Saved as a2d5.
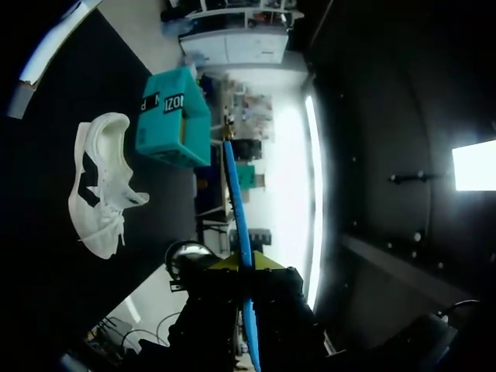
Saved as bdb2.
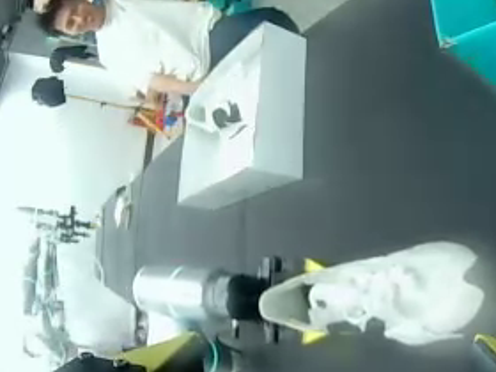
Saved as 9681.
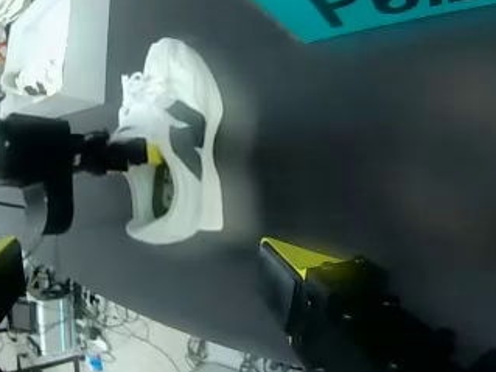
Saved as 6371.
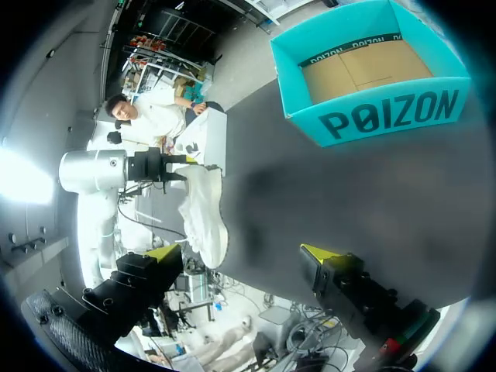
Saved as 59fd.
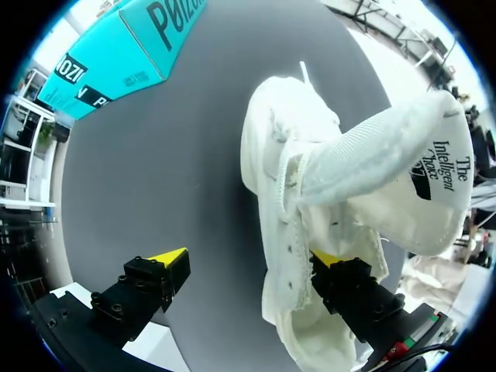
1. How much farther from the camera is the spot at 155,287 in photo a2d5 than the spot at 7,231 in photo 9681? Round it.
0.5 m
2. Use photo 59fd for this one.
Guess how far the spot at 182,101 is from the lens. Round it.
roughly 0.2 m
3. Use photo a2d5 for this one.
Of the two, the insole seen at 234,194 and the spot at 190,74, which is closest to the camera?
the insole seen at 234,194
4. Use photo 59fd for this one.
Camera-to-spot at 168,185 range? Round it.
roughly 0.2 m
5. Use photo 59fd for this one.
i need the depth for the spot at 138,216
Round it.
roughly 0.2 m
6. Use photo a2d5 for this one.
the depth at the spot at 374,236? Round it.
roughly 2.1 m
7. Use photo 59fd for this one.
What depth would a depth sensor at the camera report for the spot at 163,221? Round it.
roughly 0.2 m
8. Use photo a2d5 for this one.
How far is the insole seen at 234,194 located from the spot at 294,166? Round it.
roughly 3.3 m
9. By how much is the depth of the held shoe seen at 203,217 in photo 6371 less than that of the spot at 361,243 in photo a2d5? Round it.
1.8 m
